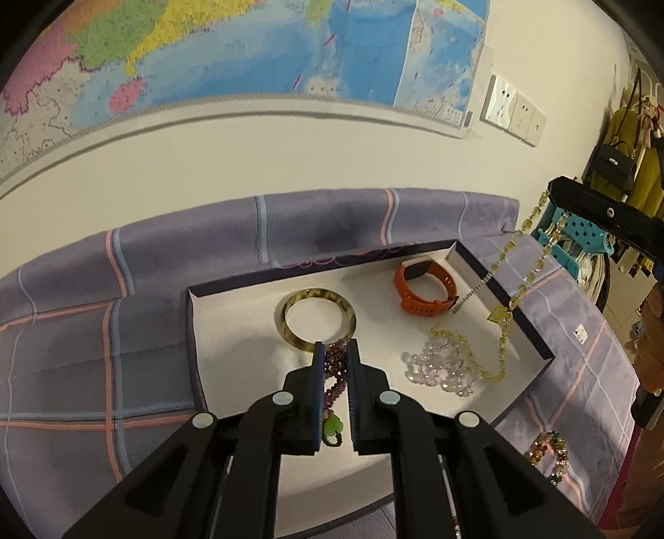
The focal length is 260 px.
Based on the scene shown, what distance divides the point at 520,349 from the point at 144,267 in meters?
0.417

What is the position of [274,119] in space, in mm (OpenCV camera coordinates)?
(-57, -150, 219)

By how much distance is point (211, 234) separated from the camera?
0.806 feet

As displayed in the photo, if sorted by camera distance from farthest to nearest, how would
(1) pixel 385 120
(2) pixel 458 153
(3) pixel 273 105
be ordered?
(2) pixel 458 153
(1) pixel 385 120
(3) pixel 273 105

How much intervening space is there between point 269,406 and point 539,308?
1.224 feet

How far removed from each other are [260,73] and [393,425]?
0.881ft

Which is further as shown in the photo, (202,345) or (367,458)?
(202,345)

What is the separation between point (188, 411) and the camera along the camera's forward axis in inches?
5.37

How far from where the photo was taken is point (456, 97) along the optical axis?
0.882ft

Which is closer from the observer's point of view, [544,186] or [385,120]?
[385,120]

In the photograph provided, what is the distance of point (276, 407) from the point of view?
7.2cm

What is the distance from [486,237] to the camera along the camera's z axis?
1.214ft

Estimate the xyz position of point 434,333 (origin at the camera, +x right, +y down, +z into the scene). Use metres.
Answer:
(0.095, 0.058, 0.219)

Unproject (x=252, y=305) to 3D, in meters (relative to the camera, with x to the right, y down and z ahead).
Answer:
(-0.067, 0.030, 0.209)

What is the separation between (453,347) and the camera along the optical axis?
21.0 centimetres

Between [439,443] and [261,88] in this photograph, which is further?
[261,88]

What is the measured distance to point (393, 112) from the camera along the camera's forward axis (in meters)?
0.260

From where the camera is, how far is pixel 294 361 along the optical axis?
18.2 cm

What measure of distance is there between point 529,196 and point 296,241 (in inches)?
25.66

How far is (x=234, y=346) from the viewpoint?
0.182m

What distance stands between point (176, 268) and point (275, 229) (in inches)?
4.69

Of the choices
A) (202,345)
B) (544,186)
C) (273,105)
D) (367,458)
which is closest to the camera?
(367,458)

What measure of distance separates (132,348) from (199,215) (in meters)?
0.147
